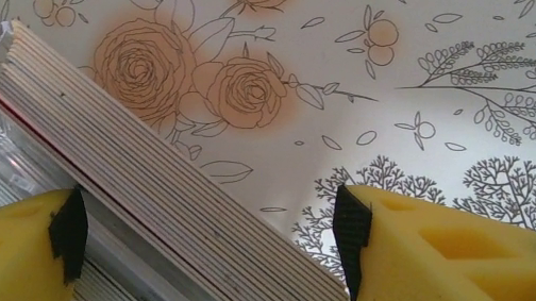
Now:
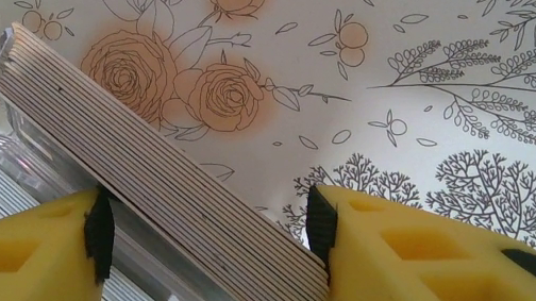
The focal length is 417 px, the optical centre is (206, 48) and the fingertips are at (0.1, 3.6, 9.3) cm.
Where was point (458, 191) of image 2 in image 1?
[486, 199]
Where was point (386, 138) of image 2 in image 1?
[413, 141]
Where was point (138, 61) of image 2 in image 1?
[155, 51]
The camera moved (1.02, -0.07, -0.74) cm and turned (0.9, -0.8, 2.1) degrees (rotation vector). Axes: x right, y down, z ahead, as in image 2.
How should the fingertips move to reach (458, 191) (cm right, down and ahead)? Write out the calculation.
Same point in image 1: (486, 199)
Lens distortion: small
With the camera's turn undone = (486, 199) rotated by (-0.9, 0.8, -2.1) degrees = (502, 197)
Shift in x = 502 - 458 = 44 px
Pixels from centre = 502 - 206 = 296 px
Depth = (focal length * move right - pixels from centre * move ahead) / shift = (417 * 1.02 - 296 * (-0.74)) / 44 = (425.34 - (-219.04)) / 44 = 644.38 / 44 = 14.6 cm
Right of the camera ~ 9.0 cm
Down from the camera ~ 5.1 cm
Offset = (right, down, depth) - fingertips = (9.0, 5.1, 14.6) - (0.1, 3.6, 9.3) = (8.9, 1.5, 5.3) cm
Would the fingertips close on that exact spot? no
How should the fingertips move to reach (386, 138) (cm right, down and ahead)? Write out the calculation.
Same point in image 1: (413, 141)
Lens distortion: small
With the camera's turn undone = (413, 141) rotated by (-0.9, 0.8, -2.1) degrees = (424, 141)
Shift in x = 424 - 386 = 38 px
Pixels from centre = 424 - 206 = 218 px
Depth = (focal length * move right - pixels from centre * move ahead) / shift = (417 * 1.02 - 218 * (-0.74)) / 38 = (425.34 - (-161.32)) / 38 = 586.66 / 38 = 15.4 cm
Right of the camera = (x - centre x) * depth / focal length = (386 - 206) * 15.4 / 417 = 6.6 cm
Down from the camera = (y - centre y) * depth / focal length = (138 - 48) * 15.4 / 417 = 3.3 cm
Offset = (right, down, depth) - fingertips = (6.6, 3.3, 15.4) - (0.1, 3.6, 9.3) = (6.5, -0.3, 6.1) cm
Would the fingertips close on that exact spot? no
